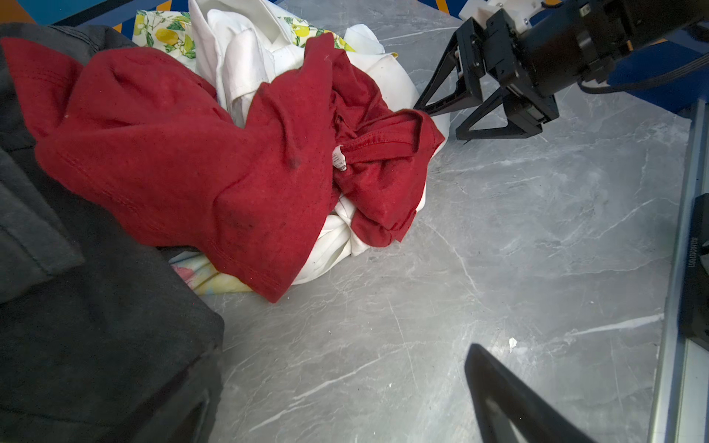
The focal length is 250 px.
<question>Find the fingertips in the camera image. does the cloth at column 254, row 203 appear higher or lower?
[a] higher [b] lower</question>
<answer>[a] higher</answer>
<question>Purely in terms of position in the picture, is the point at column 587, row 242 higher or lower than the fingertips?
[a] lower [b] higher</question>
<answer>[b] higher</answer>
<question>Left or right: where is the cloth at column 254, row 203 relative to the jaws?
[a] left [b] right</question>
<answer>[a] left</answer>
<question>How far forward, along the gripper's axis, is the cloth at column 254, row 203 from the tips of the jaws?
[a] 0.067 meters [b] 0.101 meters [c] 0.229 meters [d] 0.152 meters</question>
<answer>[b] 0.101 meters</answer>
